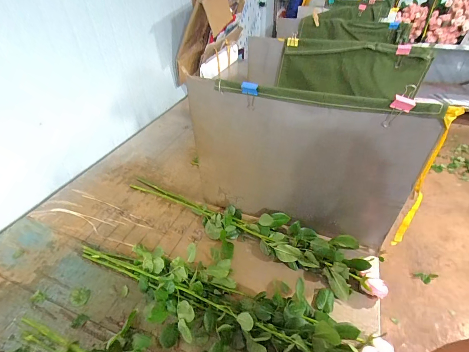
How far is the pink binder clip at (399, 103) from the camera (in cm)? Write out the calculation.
Opposite edges: (381, 123), (417, 89)
Physical size ≈ 8.5 cm
Apparent size = √((417 - 381)² + (123 - 89)²) = 50 px
Focal length ≈ 270 px
Distance = focal length · physical size / apparent size = 270 · 8.5 / 50 = 45.9 cm
